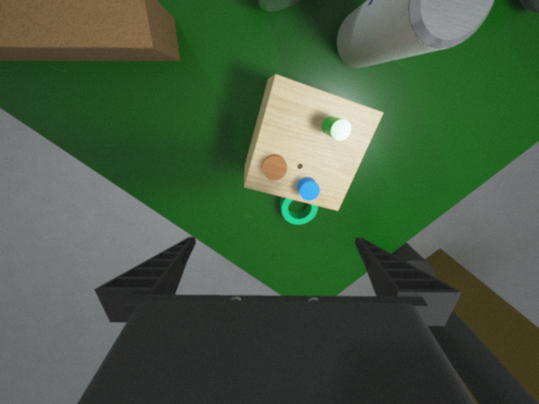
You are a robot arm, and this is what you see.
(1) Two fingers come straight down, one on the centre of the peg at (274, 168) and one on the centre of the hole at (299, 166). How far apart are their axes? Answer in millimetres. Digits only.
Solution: 25
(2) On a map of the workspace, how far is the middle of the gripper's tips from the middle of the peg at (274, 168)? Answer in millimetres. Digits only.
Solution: 29
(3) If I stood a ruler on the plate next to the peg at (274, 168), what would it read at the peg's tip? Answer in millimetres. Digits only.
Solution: 6
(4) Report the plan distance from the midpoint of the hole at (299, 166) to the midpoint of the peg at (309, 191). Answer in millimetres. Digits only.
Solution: 22
